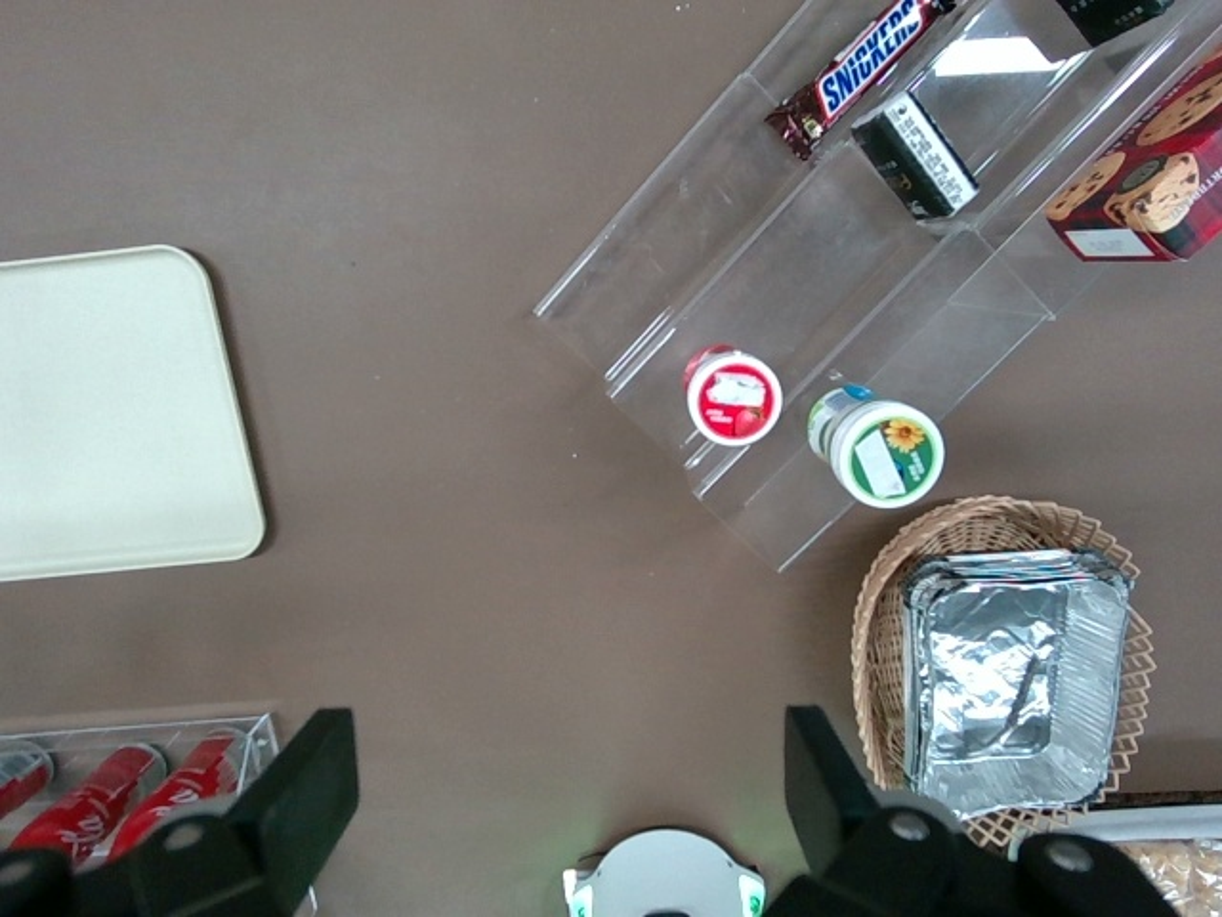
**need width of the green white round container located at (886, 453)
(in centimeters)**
around 5.2 cm

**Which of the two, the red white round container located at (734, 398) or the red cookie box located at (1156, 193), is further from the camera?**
the red white round container

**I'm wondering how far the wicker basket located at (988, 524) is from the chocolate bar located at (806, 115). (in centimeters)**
around 35.6 cm

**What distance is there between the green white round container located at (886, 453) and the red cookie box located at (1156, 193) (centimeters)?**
around 17.0 cm

